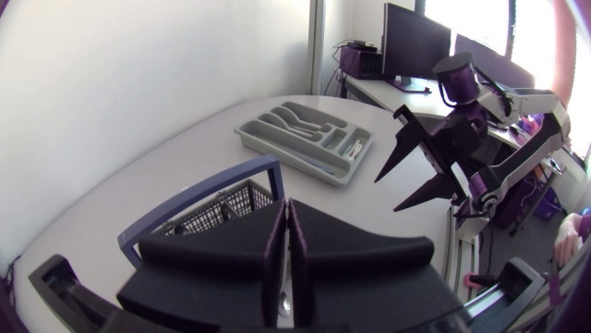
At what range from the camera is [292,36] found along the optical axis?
1.087m

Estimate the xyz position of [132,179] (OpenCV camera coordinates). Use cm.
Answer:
(-45.4, 8.5, 49.3)

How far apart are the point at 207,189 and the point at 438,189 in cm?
27.7

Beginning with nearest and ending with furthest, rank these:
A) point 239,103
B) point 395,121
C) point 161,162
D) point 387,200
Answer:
point 387,200, point 161,162, point 395,121, point 239,103

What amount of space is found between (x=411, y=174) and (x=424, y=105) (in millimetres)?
723

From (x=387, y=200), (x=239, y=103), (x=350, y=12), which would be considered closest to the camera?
(x=387, y=200)

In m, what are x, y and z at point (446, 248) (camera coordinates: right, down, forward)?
(0.349, 0.212, 0.322)

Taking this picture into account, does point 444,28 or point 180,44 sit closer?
point 180,44

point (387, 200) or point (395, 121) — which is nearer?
point (387, 200)

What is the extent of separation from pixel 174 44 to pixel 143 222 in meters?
0.635

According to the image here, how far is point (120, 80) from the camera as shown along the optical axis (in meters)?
0.453

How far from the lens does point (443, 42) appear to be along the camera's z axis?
1.038 meters

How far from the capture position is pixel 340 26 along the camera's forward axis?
160.6 cm

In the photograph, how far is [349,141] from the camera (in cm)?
63.2

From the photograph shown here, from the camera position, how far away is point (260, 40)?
2.958 feet

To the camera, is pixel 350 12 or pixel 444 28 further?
pixel 350 12

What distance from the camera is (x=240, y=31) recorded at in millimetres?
783

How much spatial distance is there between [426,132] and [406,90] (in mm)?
1175

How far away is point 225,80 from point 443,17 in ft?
7.351

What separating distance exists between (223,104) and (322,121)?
1.424 feet

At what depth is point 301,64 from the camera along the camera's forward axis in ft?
4.172

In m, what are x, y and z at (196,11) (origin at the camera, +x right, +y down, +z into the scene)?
(-0.321, -0.494, 0.573)

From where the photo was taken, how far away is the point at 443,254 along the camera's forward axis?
31.5 cm
